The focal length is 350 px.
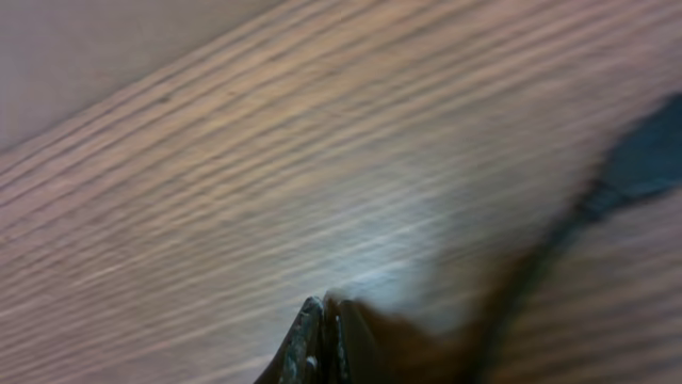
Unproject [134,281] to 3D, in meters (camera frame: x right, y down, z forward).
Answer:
(-0.074, 0.033, 0.125)

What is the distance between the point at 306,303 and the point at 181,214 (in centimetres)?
5.9

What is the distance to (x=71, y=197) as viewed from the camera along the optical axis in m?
0.145

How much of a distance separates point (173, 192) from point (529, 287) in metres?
0.123

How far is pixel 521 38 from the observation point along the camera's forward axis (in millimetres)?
111

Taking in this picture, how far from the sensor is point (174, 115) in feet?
0.467

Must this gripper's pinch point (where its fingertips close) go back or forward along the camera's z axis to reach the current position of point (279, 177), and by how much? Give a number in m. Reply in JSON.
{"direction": "forward", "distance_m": 0.026}

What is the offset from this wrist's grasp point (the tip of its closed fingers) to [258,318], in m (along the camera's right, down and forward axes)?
(-0.025, 0.005, 0.014)

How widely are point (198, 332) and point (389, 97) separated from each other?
0.330 feet

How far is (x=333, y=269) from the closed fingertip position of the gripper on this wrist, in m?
0.016

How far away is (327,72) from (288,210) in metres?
0.053

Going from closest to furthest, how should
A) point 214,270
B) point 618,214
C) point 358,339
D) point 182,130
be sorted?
point 358,339 → point 618,214 → point 214,270 → point 182,130

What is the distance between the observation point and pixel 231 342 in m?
0.108

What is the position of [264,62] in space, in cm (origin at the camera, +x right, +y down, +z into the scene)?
(-2.9, -5.1, 13.7)

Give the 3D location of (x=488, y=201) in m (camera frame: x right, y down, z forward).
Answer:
(0.044, 0.003, 0.100)

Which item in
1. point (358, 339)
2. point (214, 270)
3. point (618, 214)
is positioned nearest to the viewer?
point (358, 339)

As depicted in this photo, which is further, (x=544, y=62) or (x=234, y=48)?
(x=234, y=48)

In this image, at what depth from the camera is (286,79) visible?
13.2 cm

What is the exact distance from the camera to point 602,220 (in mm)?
91

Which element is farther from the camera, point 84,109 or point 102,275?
point 84,109

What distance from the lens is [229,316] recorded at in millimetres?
111

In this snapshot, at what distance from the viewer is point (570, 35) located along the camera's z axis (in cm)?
10.7

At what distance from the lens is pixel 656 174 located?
90 millimetres

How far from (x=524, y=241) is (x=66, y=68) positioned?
18.8 centimetres

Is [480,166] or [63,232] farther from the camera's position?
[63,232]

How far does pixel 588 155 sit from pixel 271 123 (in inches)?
3.99

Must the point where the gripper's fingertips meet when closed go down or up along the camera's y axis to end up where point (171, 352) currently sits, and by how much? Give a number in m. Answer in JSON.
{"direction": "down", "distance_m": 0.018}
